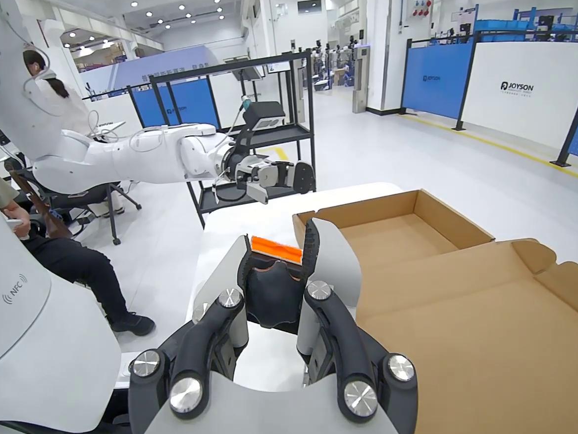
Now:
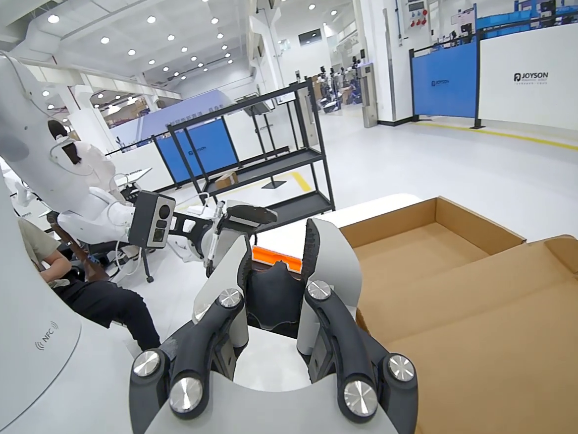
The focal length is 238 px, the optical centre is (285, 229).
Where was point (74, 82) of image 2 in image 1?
[44, 16]
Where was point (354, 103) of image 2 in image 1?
[346, 85]
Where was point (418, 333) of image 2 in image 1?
[390, 312]
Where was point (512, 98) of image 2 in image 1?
[495, 105]
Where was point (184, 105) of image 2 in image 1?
[165, 58]
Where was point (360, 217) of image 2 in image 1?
[343, 200]
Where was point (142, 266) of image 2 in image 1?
[109, 226]
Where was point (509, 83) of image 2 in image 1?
[496, 90]
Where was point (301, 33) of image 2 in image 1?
[301, 1]
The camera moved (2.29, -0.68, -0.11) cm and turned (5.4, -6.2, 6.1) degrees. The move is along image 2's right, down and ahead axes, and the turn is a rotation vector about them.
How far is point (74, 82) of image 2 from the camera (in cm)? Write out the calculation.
In image 1: (44, 16)
Lens distortion: too large to triangulate
Depth ≈ 365.6 cm
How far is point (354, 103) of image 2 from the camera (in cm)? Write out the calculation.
In image 1: (346, 85)
Lens distortion: small
With the camera's turn undone = (346, 85) rotated by (-5.4, 6.2, -6.1) degrees = (356, 104)
Disparity in x = 356 − 354 = 2 px, too small to triangulate
Depth ≈ 459.2 cm
